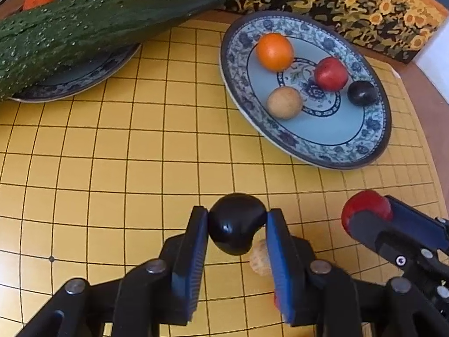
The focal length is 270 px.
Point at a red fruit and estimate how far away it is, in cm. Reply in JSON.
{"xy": [329, 73], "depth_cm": 21.8}
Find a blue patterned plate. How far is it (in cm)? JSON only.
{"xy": [334, 134], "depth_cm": 21.9}
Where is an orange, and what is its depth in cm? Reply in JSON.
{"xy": [273, 49], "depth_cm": 20.8}
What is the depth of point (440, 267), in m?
0.08
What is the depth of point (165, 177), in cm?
16.8
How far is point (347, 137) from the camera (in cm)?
22.1
